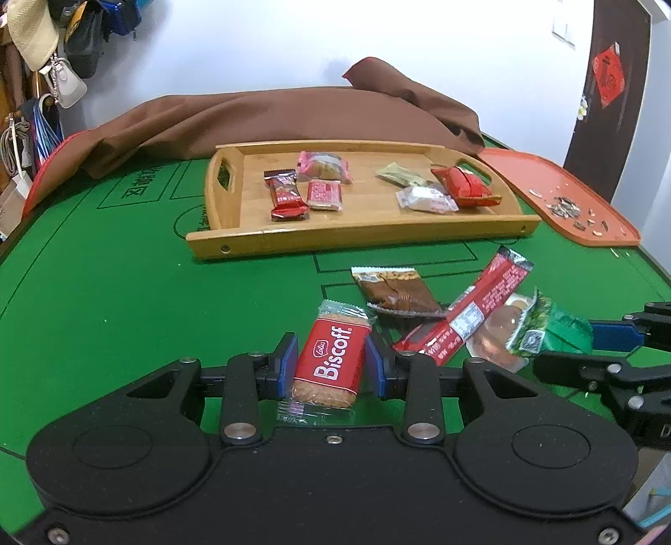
depth to the brown packet at (396, 293):
209 millimeters
d(the brown cloth at (273, 112), the long red bar at (482, 310)):
422 millimeters
the brown cloth at (273, 112) distance from viewpoint:
453 millimeters
the brown packet at (396, 293) to the point at (121, 445) dist:
186 millimeters
the red Biscoff biscuit packet at (333, 362) depth from viewpoint:
141 millimeters
the pink jelly cup at (498, 330) distance from viewpoint:
182 millimeters
estimated 3D distance, the wooden tray at (302, 239) to the pink jelly cup at (498, 330):
168 millimeters
